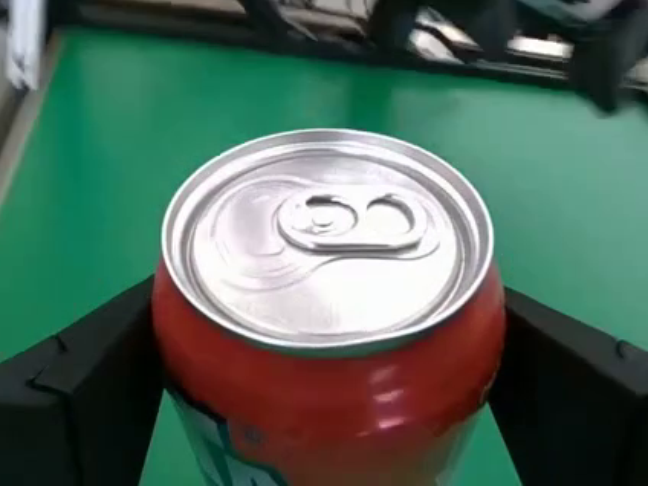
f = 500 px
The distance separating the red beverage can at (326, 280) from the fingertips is 1.3 in.
